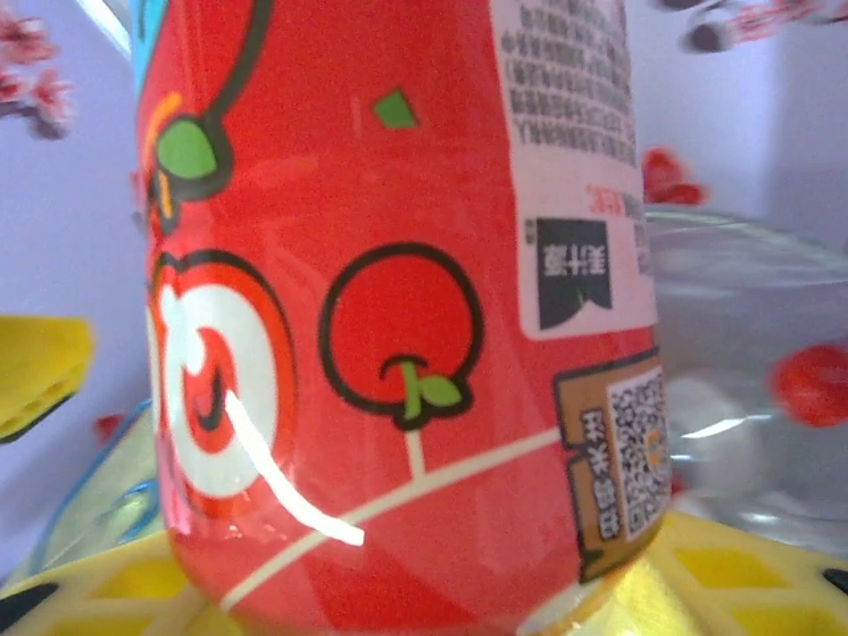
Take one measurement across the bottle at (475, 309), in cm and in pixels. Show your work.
Physical size: about 7.4 cm
Endpoints: (149, 326), (653, 300)
Size in pixels = sqrt((653 - 149)^2 + (326 - 300)^2) = 505 px
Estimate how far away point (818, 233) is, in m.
0.383
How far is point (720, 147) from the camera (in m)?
0.371
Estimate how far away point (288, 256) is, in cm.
6.1
